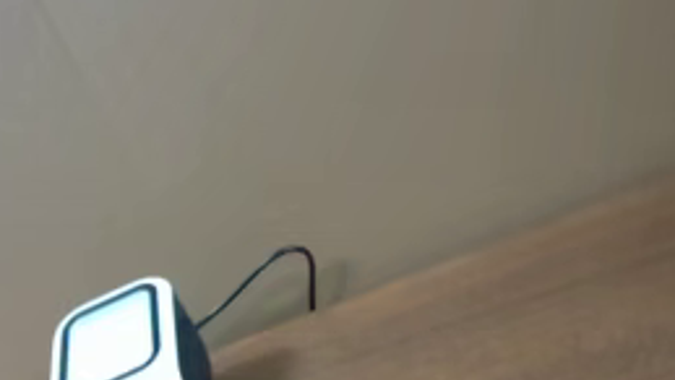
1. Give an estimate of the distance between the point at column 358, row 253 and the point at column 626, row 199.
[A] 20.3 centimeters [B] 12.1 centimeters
[A] 20.3 centimeters
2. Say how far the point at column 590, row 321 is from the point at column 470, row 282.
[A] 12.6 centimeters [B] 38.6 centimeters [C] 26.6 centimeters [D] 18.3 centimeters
[A] 12.6 centimeters
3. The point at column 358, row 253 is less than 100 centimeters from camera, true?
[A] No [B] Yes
[B] Yes
